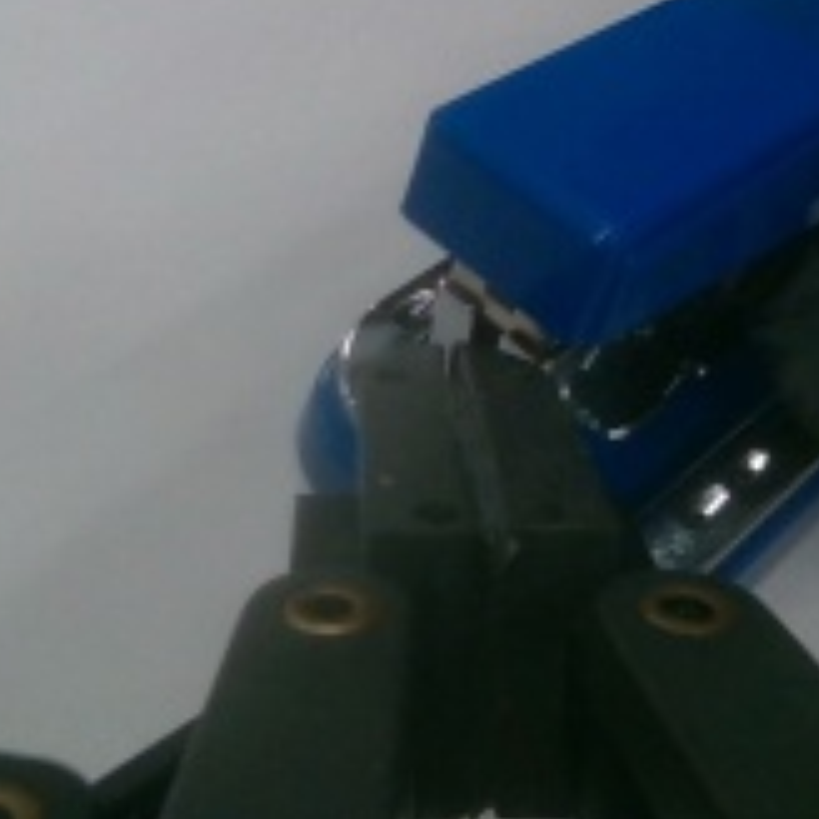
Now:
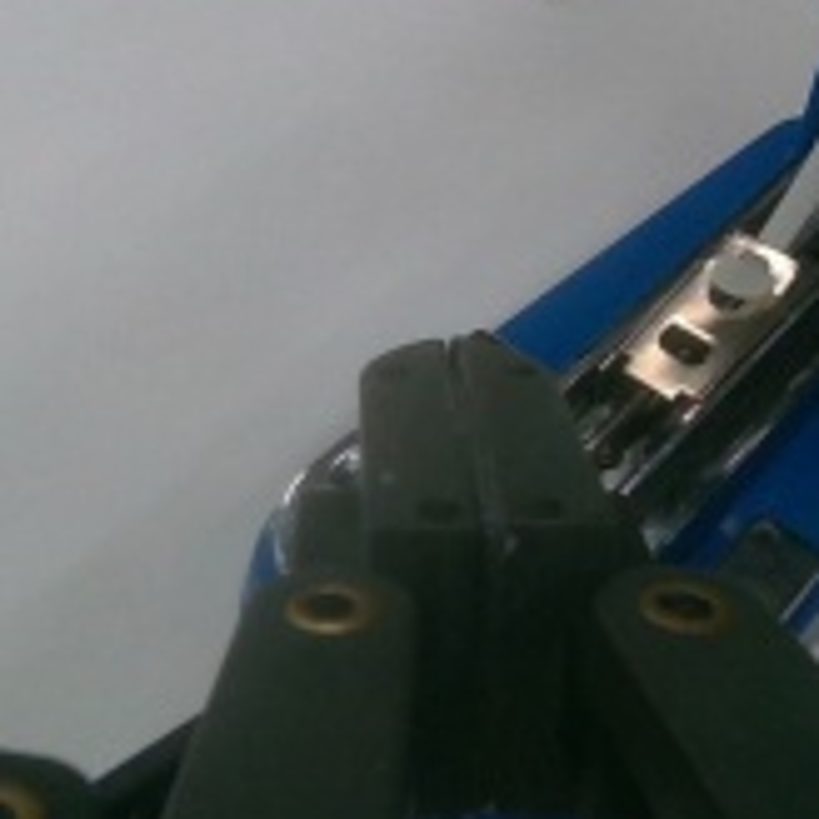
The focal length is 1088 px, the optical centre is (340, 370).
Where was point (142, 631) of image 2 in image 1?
[200, 461]
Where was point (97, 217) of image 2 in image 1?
[159, 89]
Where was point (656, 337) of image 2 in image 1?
moved
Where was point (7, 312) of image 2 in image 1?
[72, 170]
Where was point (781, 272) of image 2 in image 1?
moved
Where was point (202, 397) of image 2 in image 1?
[258, 258]
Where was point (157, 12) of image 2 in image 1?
out of view
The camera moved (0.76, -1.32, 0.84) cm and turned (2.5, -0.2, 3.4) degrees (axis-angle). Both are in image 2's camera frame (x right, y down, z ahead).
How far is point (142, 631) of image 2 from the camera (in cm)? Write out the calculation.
Same point in image 1: (200, 461)
Lens distortion: small
Corrected for the turn = (200, 461) rotated by (-2.5, 0.2, -3.4) degrees = (210, 517)
Parallax in y = 517 − 631 = -114 px
Pixels from centre = 517 − 370 = 147 px
Depth = (focal length × move down − pixels from centre × move ahead) ÷ parallax = (1088 × (-1.32) − 147 × 0.84) ÷ (-114) = (-1436.16 − 123.48) ÷ (-114) = -1559.64 ÷ (-114) = 13.7 cm
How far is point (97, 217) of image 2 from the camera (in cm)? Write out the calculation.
Same point in image 1: (159, 89)
Lens distortion: small
Corrected for the turn = (159, 89) rotated by (-2.5, 0.2, -3.4) degrees = (150, 150)
Parallax in y = 150 − 217 = -67 px
Pixels from centre = 150 − 370 = -220 px
Depth = (focal length × move down − pixels from centre × move ahead) ÷ parallax = (1088 × (-1.32) − (-220) × 0.84) ÷ (-67) = (-1436.16 − (-184.8)) ÷ (-67) = -1251.36 ÷ (-67) = 18.7 cm
